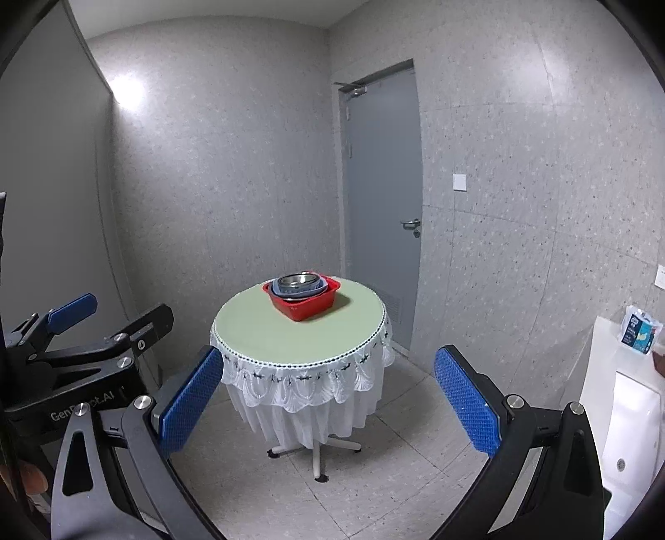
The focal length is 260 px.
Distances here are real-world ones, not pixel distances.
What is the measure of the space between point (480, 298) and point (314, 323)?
3.153 ft

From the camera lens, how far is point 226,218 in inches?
66.28

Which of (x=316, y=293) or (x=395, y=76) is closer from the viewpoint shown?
(x=316, y=293)

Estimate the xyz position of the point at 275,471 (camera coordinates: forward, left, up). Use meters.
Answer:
(0.953, 0.261, -0.957)

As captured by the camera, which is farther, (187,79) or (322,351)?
(187,79)

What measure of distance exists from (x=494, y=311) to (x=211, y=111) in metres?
2.146

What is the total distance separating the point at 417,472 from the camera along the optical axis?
891 mm

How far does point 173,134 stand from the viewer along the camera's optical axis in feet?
4.165

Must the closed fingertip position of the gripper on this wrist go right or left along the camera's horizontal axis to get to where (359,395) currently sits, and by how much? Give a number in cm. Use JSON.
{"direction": "right", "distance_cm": 9.0}

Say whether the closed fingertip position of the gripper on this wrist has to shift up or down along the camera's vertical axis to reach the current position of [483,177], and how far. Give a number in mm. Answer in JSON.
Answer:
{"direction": "up", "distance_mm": 511}

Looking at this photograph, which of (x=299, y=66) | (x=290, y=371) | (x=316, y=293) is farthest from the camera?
(x=299, y=66)

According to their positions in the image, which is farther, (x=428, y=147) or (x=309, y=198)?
(x=309, y=198)

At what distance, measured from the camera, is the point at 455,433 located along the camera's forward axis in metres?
1.063

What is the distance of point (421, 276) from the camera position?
1567 millimetres

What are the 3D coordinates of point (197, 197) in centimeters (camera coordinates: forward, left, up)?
(152.1, 90.0, 54.0)

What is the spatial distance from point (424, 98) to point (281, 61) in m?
1.201

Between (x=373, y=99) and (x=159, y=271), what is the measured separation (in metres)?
1.960

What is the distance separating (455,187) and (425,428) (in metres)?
1.311

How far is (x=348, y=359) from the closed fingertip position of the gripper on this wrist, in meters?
0.506

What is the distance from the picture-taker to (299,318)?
75.2cm

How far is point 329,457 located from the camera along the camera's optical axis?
104.1 cm

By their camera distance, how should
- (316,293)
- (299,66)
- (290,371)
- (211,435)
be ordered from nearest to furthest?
(290,371) < (316,293) < (211,435) < (299,66)

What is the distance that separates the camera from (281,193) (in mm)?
1854

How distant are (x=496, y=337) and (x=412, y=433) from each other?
2.244ft

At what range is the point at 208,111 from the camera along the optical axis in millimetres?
1339

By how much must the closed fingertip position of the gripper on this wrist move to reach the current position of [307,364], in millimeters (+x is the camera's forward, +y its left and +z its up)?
(448, 51, -176)

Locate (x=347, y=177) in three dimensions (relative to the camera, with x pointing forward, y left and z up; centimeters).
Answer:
(206.1, -16.3, 84.4)
